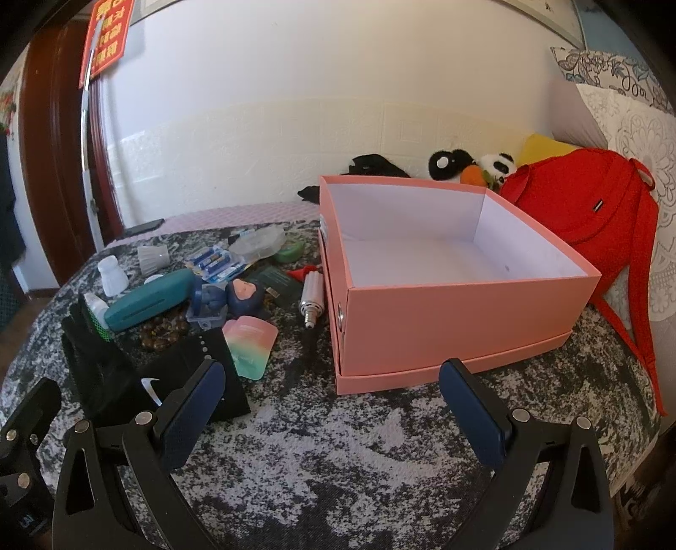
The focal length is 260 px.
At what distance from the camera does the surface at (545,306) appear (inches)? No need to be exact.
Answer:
8 in
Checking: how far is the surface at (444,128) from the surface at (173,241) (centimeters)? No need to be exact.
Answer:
83 cm
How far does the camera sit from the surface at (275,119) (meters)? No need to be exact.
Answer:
0.64 m
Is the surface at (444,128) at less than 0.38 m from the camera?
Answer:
No
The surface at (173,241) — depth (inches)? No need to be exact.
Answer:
21 in
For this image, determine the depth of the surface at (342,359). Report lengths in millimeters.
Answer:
209 mm
